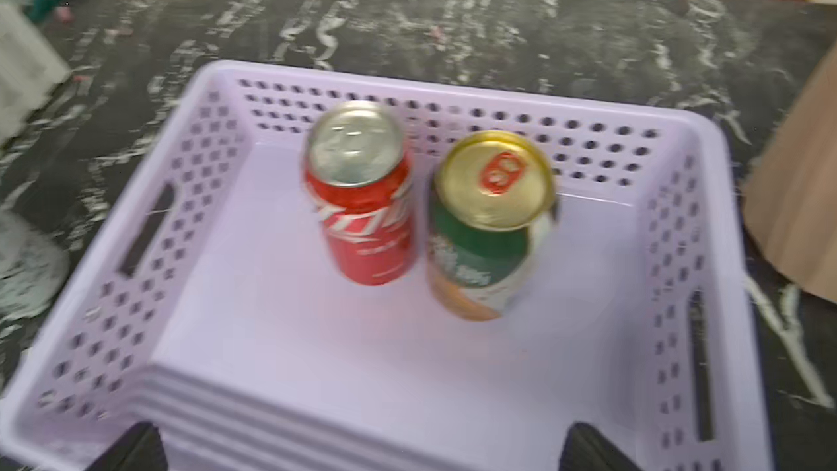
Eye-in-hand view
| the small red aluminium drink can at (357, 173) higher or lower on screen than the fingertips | Higher. |
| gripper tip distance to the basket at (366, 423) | 19.8 cm. |
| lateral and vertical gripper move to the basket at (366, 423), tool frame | Right: 0.1 cm and down: 15.4 cm. |
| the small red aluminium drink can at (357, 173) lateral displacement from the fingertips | Left: 0.5 cm. |
